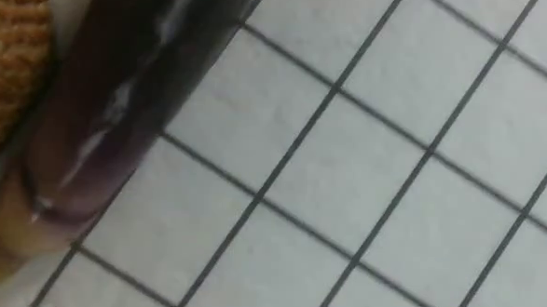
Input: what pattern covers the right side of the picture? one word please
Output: grid
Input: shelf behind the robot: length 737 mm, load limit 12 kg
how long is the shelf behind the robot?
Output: the shelf behind the robot is 737 mm long.
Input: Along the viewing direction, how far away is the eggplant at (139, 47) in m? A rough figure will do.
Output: 0.27 metres.
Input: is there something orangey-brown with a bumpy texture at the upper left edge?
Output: yes, there's a bumpy orangey-brown thing at the upper left edge.
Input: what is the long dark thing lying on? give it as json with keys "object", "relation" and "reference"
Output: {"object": "long dark thing", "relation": "on", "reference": "white surface with black lines"}
